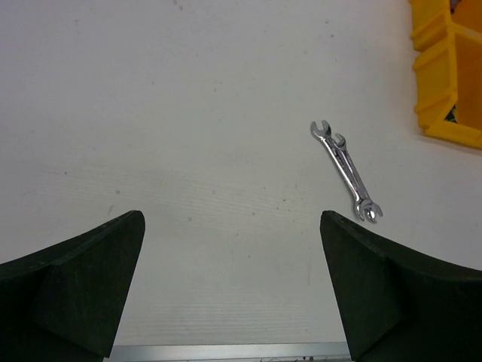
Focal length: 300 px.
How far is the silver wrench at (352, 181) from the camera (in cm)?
46.6
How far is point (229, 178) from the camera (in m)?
0.40
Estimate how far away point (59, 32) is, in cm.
36.4
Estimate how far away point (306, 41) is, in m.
0.49
